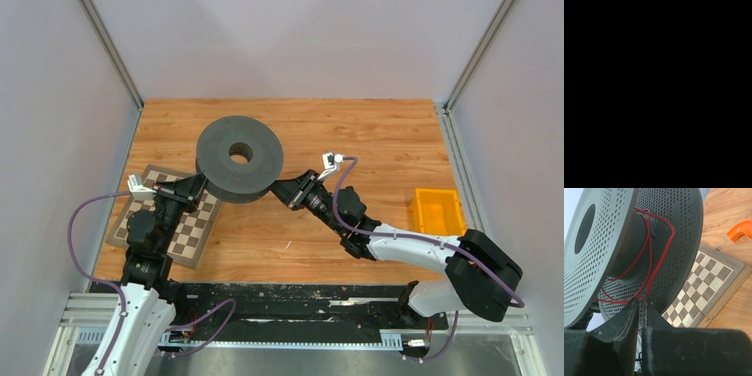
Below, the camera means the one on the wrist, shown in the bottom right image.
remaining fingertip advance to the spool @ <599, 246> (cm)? 1.1
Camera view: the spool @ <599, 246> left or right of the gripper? left
